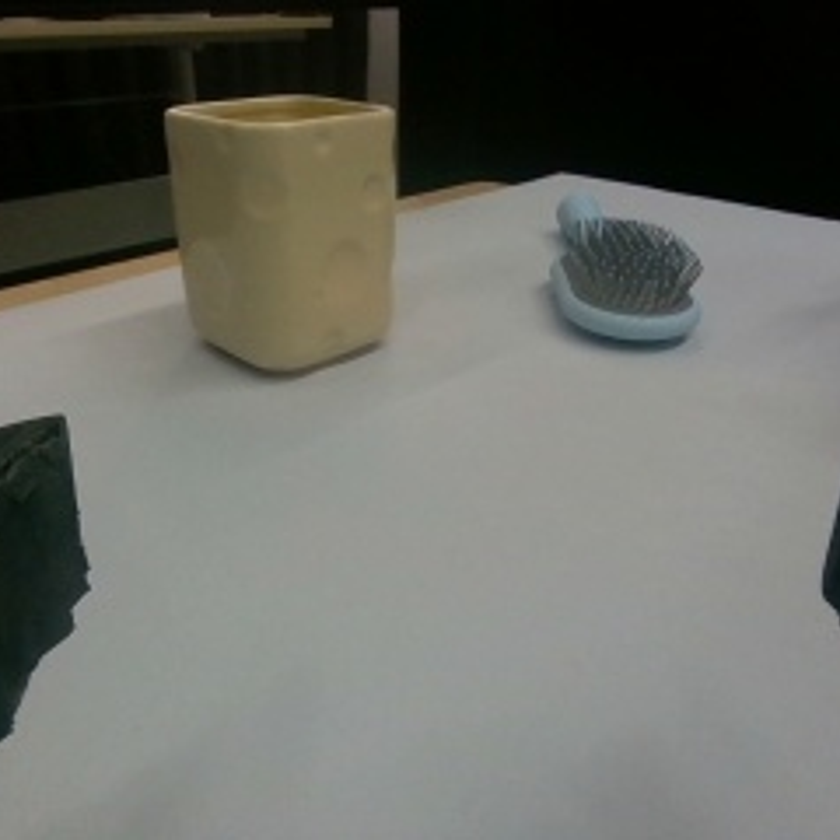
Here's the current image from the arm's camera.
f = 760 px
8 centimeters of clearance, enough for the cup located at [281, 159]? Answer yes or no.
no
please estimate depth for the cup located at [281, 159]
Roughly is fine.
30 centimeters
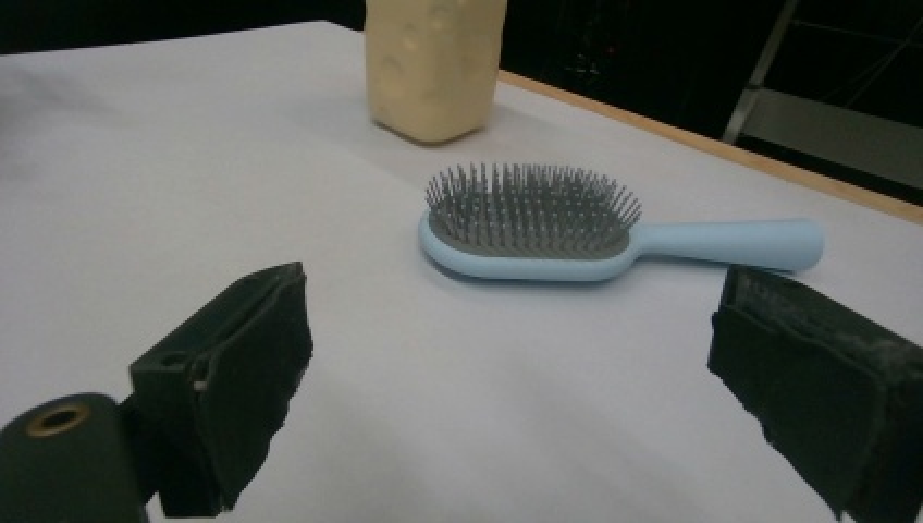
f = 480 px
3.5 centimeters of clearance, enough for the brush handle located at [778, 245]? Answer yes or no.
yes
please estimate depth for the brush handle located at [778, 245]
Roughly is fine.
26 centimeters
